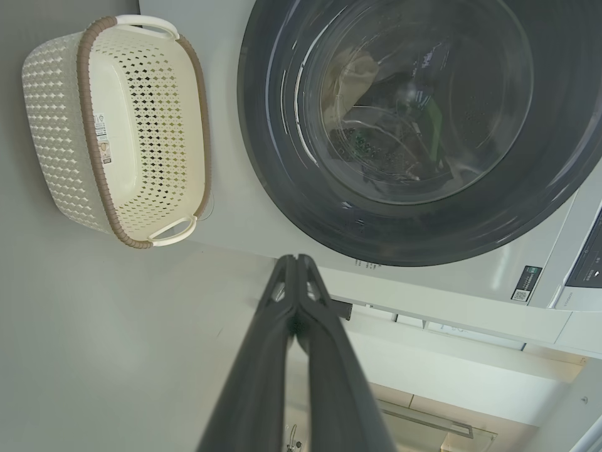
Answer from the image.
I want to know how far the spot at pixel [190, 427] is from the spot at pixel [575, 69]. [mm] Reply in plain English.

Somewhere around 1193 mm.

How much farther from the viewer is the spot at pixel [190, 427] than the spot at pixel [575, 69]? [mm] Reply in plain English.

590 mm farther.

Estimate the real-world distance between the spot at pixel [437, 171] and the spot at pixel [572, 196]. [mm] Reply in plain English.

My estimate is 176 mm.

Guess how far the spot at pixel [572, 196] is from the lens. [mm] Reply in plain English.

Close to 410 mm.

